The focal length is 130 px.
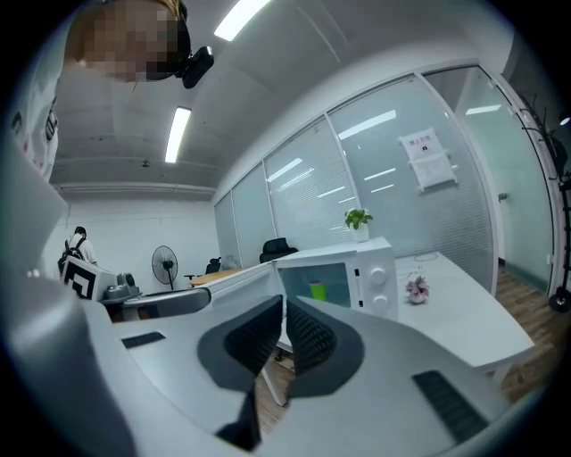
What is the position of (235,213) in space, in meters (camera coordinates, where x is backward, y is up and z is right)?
(-2.453, 0.259, -0.967)

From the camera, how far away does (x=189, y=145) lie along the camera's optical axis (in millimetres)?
2249

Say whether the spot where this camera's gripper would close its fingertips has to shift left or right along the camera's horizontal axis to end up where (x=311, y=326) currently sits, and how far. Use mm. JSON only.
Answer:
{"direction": "right", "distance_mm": 23}

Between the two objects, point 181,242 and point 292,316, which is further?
point 181,242

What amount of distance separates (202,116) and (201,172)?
4.922 ft

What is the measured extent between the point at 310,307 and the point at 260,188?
1.991 meters

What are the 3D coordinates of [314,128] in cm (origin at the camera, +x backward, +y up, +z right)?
(-131.5, 113.2, 31.3)

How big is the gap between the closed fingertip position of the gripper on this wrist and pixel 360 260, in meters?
0.307

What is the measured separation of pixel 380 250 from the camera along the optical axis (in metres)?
0.301

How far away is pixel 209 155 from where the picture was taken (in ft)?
8.943

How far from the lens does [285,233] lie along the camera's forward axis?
5.460 ft

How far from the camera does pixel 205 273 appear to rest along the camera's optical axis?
2.728 m

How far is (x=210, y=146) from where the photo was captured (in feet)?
8.226

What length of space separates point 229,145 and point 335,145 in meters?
2.356

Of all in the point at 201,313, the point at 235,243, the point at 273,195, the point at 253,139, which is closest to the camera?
the point at 201,313

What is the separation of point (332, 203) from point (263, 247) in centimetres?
95.7

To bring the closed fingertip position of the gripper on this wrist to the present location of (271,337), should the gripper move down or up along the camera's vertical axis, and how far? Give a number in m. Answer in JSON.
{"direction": "down", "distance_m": 0.029}

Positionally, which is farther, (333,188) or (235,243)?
(235,243)

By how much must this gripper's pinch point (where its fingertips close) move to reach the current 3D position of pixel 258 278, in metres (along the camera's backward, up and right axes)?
(-0.359, -0.134, -0.097)

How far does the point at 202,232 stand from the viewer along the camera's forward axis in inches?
116.56

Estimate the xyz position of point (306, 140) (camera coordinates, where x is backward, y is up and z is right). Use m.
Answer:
(-1.394, 1.006, 0.225)

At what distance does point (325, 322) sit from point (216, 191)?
3525 mm

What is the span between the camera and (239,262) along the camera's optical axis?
2.501 meters

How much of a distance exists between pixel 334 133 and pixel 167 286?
3.890 metres

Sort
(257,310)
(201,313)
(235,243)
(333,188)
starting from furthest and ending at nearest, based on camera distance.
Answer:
(235,243) → (333,188) → (257,310) → (201,313)

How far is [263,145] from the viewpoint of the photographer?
6.025ft
